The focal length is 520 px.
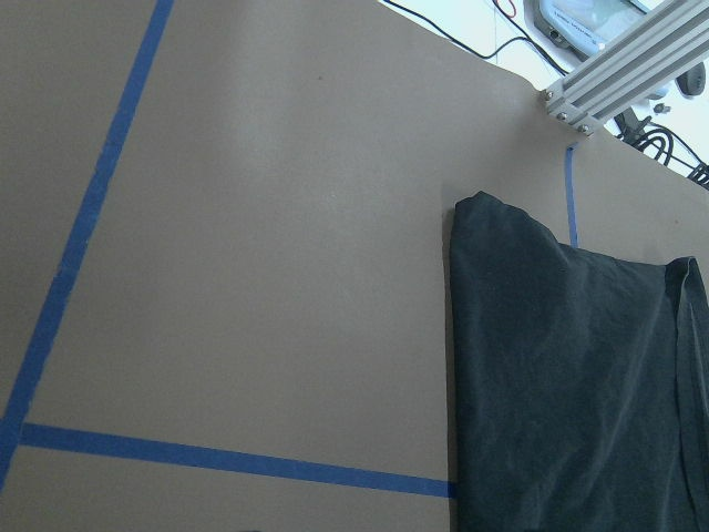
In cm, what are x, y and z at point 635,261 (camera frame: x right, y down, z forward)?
(29.4, -0.8, 54.0)

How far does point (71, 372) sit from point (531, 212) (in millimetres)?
393

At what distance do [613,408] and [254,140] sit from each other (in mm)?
368

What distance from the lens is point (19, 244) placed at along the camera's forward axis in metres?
0.267

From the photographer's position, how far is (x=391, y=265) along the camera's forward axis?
381mm

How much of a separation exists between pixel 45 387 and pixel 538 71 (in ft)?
2.507

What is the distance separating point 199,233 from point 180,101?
9.4 cm

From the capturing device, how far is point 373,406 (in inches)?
13.21

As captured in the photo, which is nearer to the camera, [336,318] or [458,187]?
[336,318]

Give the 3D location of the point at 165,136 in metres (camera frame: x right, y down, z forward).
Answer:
(-0.120, -0.084, 0.327)

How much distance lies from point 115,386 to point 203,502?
7.6cm

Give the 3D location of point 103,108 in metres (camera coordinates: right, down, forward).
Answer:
(-0.153, -0.098, 0.313)

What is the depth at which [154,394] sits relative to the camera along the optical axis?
27.5 cm

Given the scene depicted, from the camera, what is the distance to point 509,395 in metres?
0.390

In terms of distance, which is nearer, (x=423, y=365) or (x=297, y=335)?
(x=297, y=335)

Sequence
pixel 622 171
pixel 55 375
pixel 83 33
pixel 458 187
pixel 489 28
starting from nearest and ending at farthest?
pixel 55 375
pixel 83 33
pixel 458 187
pixel 622 171
pixel 489 28

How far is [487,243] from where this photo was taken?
0.435m

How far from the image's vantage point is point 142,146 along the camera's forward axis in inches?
12.48

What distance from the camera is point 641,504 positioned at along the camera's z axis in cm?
42.2

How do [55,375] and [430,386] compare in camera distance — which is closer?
[55,375]

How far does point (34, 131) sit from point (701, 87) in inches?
46.18

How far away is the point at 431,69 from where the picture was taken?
480 millimetres

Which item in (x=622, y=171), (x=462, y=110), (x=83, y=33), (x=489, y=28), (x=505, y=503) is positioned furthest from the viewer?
(x=489, y=28)
